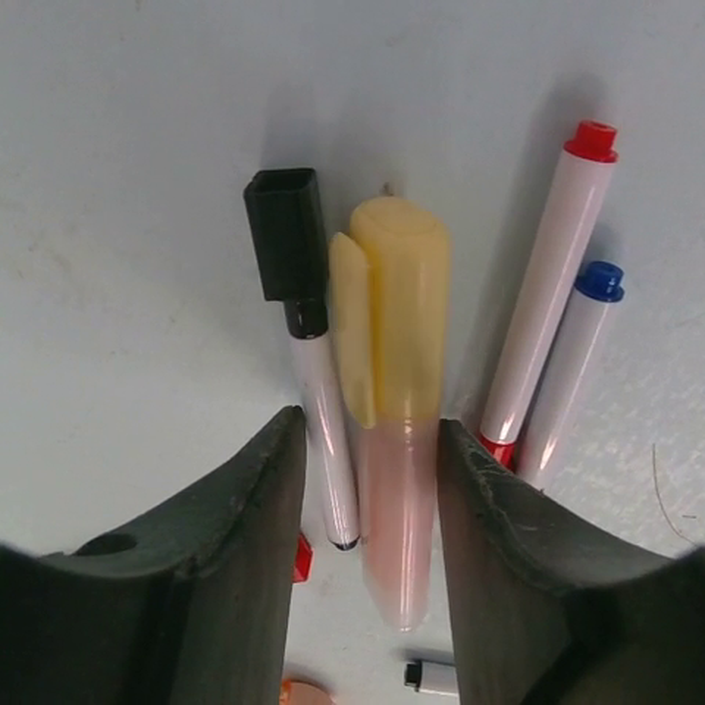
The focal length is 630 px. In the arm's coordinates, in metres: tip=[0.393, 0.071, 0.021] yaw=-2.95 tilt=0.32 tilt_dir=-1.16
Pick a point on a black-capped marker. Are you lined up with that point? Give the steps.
Black-capped marker: at (288, 250)
Where the gripper would land: (369, 429)
Offset right in the picture ≈ -0.014 m
Offset up in the picture ≈ 0.048 m
Picture right, in the arm's axes = (cos(yaw), sin(yaw)) = (cos(-2.95), sin(-2.95)) = (-0.982, -0.190)
Picture up, in the arm's axes = (-sin(yaw), cos(yaw)) = (0.190, -0.982)
Move = offset right * picture right + offset up * picture up = -0.014 * (-0.982, -0.190) + 0.048 * (0.190, -0.982) = (0.023, -0.044) m
Target = tip + move = (0.393, 0.071) + (0.023, -0.044) = (0.416, 0.027) m
Distance to move = sqrt(0.023^2 + (-0.044)^2) = 0.050 m
Lined up (within 0.02 m)? 0.050 >= 0.02, so no
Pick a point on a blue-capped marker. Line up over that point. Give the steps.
Blue-capped marker: at (580, 347)
Where the gripper would land: (369, 429)
Offset right in the picture ≈ 0.045 m
Offset up in the picture ≈ 0.025 m
Picture right, in the arm's axes = (cos(yaw), sin(yaw)) = (cos(-2.95), sin(-2.95)) = (-0.982, -0.190)
Picture up, in the arm's axes = (-sin(yaw), cos(yaw)) = (0.190, -0.982)
Move = offset right * picture right + offset up * picture up = 0.045 * (-0.982, -0.190) + 0.025 * (0.190, -0.982) = (-0.039, -0.033) m
Target = tip + move = (0.393, 0.071) + (-0.039, -0.033) = (0.354, 0.038) m
Distance to move = sqrt((-0.039)^2 + (-0.033)^2) = 0.051 m
Lined up before the move (within 0.02 m)? 0.051 >= 0.02, so no
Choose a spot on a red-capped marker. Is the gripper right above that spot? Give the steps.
Red-capped marker: at (551, 281)
Where the gripper would land: (369, 429)
Offset right in the picture ≈ 0.036 m
Offset up in the picture ≈ 0.041 m
Picture right, in the arm's axes = (cos(yaw), sin(yaw)) = (cos(-2.95), sin(-2.95)) = (-0.982, -0.190)
Picture up, in the arm's axes = (-sin(yaw), cos(yaw)) = (0.190, -0.982)
Move = offset right * picture right + offset up * picture up = 0.036 * (-0.982, -0.190) + 0.041 * (0.190, -0.982) = (-0.028, -0.047) m
Target = tip + move = (0.393, 0.071) + (-0.028, -0.047) = (0.365, 0.024) m
Distance to move = sqrt((-0.028)^2 + (-0.047)^2) = 0.055 m
Lined up (within 0.02 m)? 0.055 >= 0.02, so no
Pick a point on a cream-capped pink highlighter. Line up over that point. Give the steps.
Cream-capped pink highlighter: at (400, 294)
Where the gripper would land: (369, 429)
Offset right in the picture ≈ 0.007 m
Offset up in the picture ≈ 0.041 m
Picture right, in the arm's axes = (cos(yaw), sin(yaw)) = (cos(-2.95), sin(-2.95)) = (-0.982, -0.190)
Picture up, in the arm's axes = (-sin(yaw), cos(yaw)) = (0.190, -0.982)
Move = offset right * picture right + offset up * picture up = 0.007 * (-0.982, -0.190) + 0.041 * (0.190, -0.982) = (0.001, -0.042) m
Target = tip + move = (0.393, 0.071) + (0.001, -0.042) = (0.394, 0.029) m
Distance to move = sqrt(0.001^2 + (-0.042)^2) = 0.042 m
Lined up before the move (within 0.02 m)? 0.042 >= 0.02, so no
